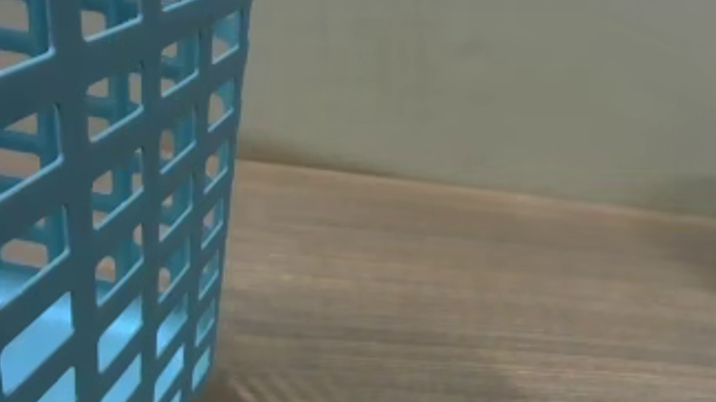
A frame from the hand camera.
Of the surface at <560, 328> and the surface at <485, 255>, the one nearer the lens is the surface at <560, 328>.
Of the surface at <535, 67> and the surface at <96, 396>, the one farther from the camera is the surface at <535, 67>.
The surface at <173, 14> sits 7.7 in from the camera.
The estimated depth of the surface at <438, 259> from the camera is 19.9 in.
